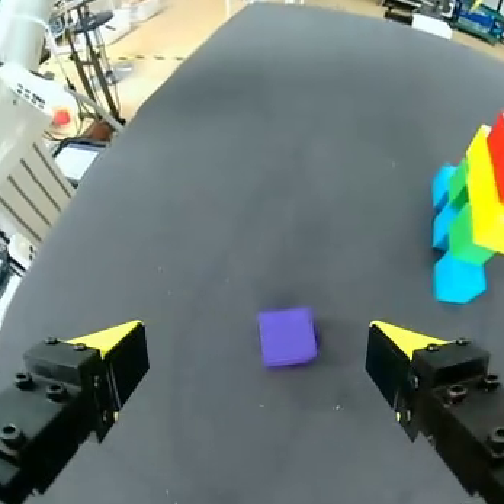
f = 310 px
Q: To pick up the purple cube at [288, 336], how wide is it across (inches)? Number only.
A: 1.2
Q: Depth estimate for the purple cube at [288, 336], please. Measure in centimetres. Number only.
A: 16.1
